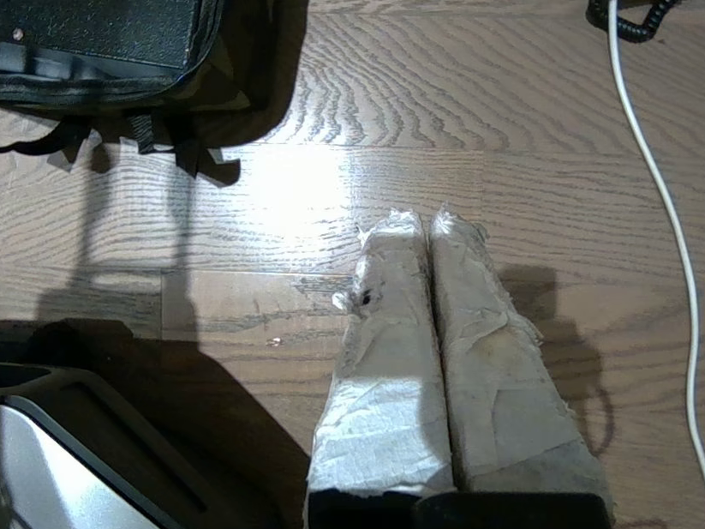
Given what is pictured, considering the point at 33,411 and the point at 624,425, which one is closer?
the point at 33,411

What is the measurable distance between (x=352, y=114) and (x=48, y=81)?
10.43 inches

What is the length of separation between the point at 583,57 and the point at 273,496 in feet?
1.81

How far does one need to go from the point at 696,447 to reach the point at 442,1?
20.50 inches

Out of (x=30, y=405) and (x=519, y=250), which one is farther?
(x=519, y=250)

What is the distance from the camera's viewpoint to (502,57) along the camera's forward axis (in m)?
0.54

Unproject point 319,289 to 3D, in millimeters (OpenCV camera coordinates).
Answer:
(-33, 25, 567)

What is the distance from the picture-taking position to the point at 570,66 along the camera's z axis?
538 mm

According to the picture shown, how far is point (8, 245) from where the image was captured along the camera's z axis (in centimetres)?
58.9

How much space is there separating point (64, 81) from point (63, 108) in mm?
25

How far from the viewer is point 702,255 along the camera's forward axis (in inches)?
21.04

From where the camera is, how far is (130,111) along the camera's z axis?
1.434 feet

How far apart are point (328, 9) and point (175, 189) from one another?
0.786 feet

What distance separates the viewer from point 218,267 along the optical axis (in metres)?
0.57

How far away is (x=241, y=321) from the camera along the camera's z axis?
1.887ft

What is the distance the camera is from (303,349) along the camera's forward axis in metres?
0.57

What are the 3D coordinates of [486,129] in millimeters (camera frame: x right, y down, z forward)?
(135, -135, 548)

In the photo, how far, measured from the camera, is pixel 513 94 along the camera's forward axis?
0.54 metres

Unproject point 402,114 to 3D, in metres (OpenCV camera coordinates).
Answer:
(0.050, -0.150, 0.554)

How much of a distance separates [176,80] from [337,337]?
0.950ft

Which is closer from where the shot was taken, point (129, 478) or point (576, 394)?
point (129, 478)
